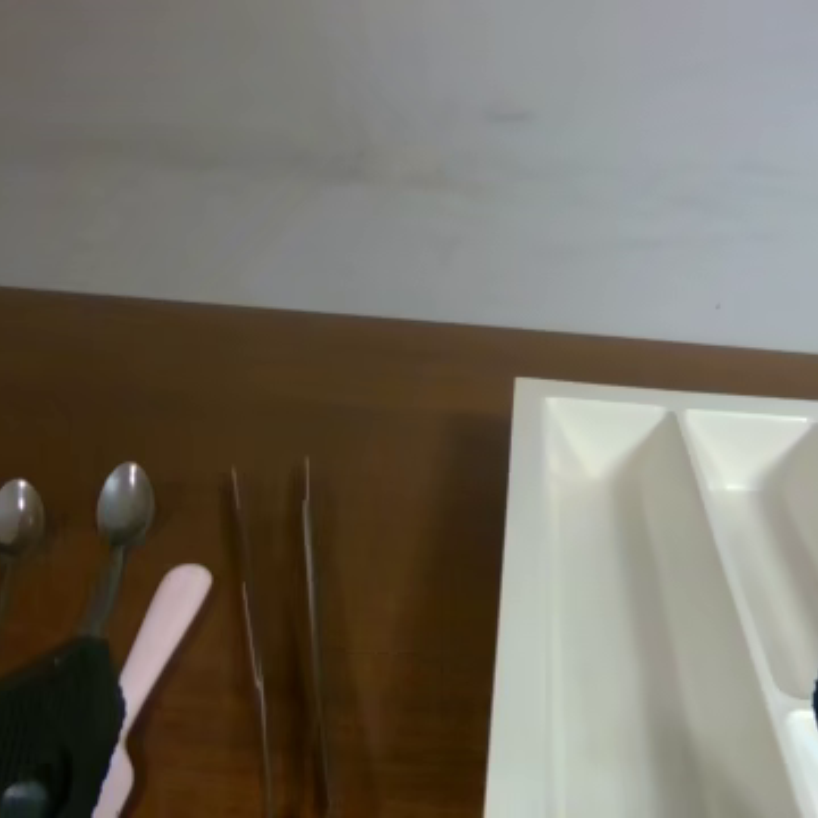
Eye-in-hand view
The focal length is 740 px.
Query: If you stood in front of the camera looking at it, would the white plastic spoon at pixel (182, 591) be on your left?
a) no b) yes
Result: a
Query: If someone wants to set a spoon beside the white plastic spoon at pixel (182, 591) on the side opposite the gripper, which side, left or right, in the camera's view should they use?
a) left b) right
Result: a
